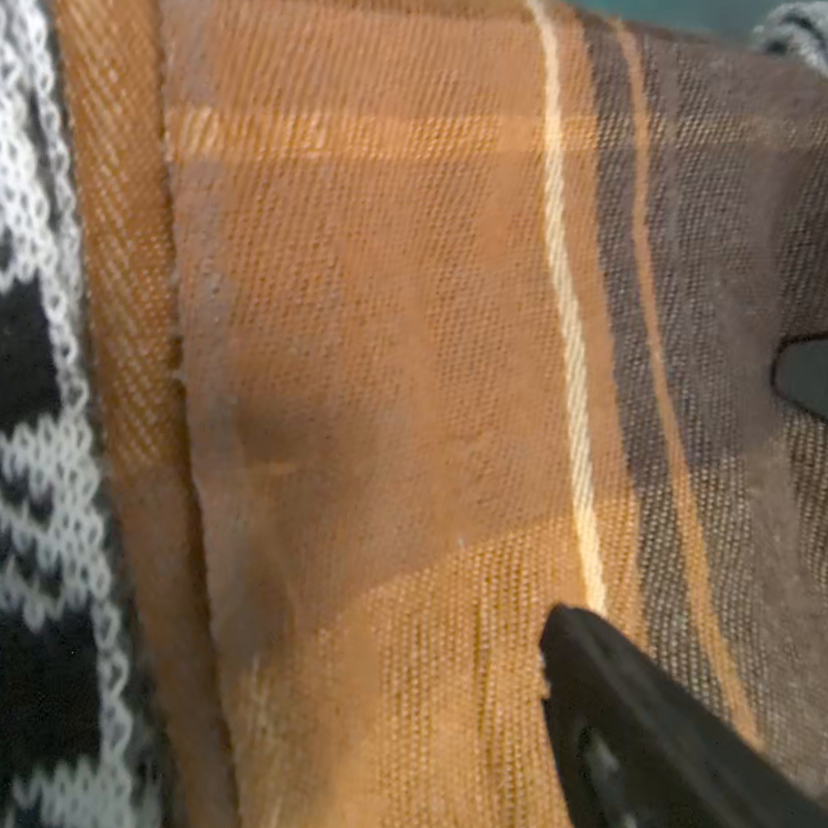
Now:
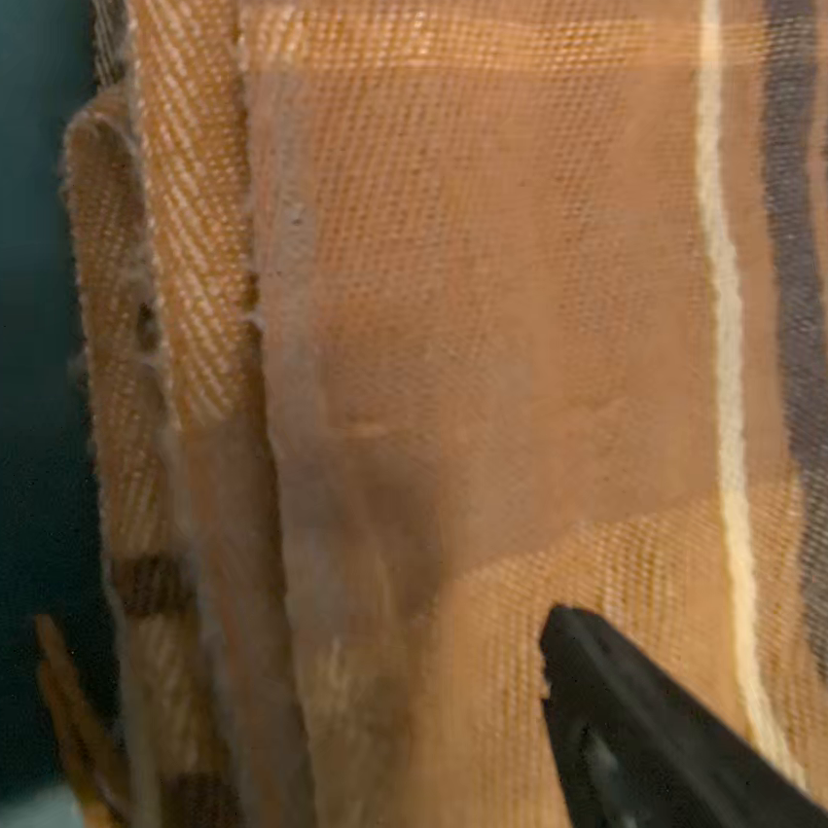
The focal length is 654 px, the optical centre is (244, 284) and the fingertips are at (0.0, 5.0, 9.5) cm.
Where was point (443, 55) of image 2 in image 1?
[335, 148]
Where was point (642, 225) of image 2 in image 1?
[503, 284]
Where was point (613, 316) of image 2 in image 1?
[481, 362]
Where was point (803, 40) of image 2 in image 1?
[624, 131]
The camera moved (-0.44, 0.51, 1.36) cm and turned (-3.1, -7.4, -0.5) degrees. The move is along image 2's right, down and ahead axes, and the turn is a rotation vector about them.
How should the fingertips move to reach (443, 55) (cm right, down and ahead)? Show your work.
Match in image 1: (335, 148)
Lens distortion: small, but non-square pixels can throw off triangulation
Depth by eye ≈ 10.4 cm
Right of the camera ≈ 3.2 cm
Down from the camera ≈ -3.4 cm
From the fingertips = (right, down, depth) − fingertips = (3.2, -3.4, 10.4) − (0.0, 5.0, 9.5) = (3.2, -8.4, 0.9) cm
Would the fingertips close on that exact spot? no
